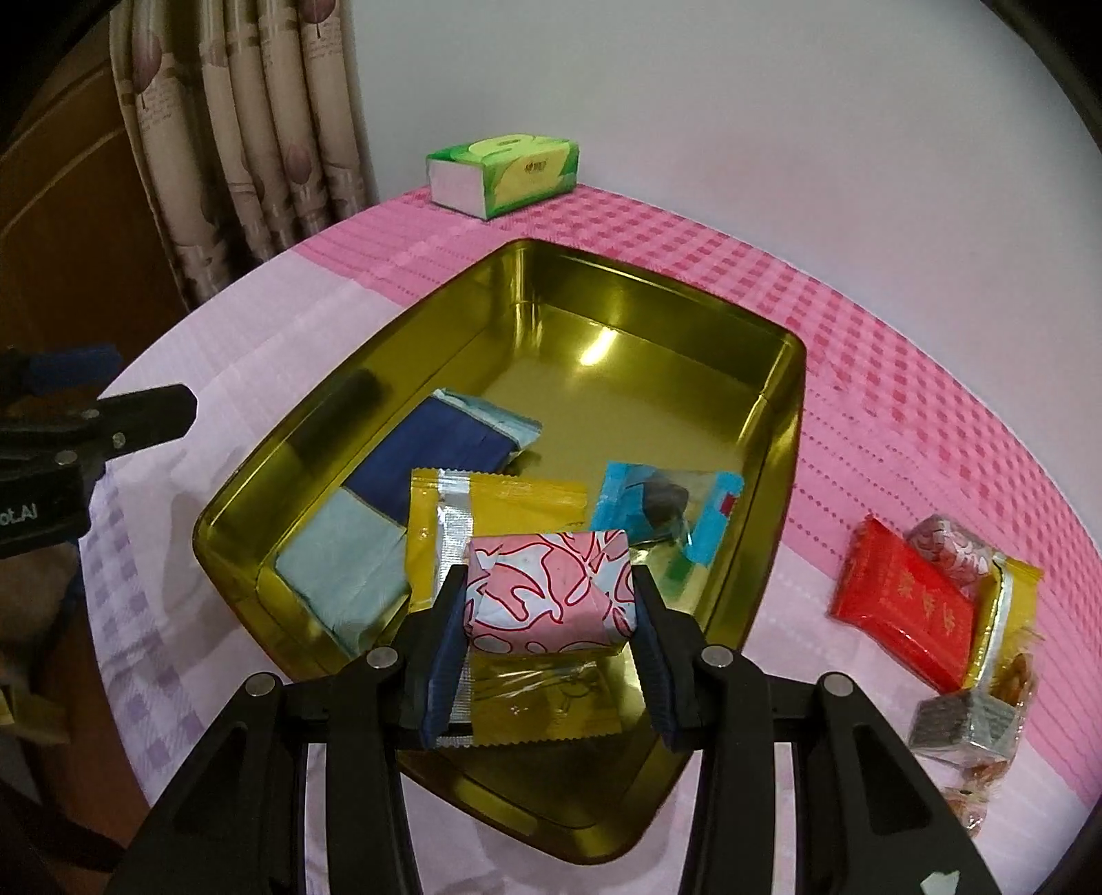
The true width of the glossy pink patterned rectangular packet is four centimetres.
The distance from the camera to the glossy pink patterned rectangular packet is ten centimetres.
Comparing the shiny gold metal tin and the green cardboard tissue box, the more distant object is the green cardboard tissue box.
